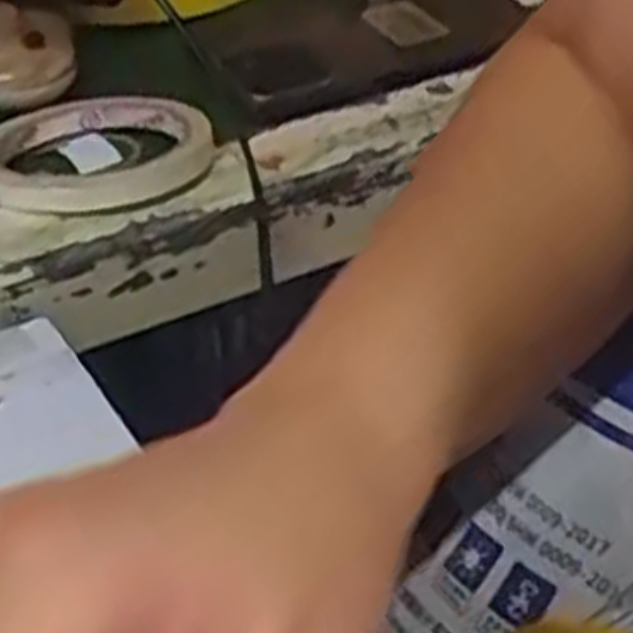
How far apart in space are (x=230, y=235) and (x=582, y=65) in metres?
0.178

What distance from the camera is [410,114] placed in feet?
1.797

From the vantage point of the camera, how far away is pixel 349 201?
525 millimetres

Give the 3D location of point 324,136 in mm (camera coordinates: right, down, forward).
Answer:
(3, -75, 532)

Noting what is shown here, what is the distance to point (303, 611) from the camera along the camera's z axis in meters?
0.219

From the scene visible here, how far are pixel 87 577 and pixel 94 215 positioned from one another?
296 millimetres

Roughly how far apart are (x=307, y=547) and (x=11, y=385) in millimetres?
226

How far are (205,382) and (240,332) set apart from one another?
2.6 cm

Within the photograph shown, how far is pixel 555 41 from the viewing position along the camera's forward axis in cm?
37.8

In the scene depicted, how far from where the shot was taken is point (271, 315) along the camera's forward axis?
1.732 ft

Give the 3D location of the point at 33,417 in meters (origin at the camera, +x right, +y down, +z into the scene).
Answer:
(-0.096, 0.034, 0.414)

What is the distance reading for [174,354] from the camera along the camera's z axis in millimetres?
511

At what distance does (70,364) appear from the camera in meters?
0.434

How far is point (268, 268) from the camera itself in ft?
1.698

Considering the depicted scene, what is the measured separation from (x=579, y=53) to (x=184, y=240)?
0.182 m

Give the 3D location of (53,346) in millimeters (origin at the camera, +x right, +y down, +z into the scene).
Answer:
(-95, 11, 441)

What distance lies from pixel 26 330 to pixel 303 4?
0.958 ft

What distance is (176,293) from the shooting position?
50.1 centimetres
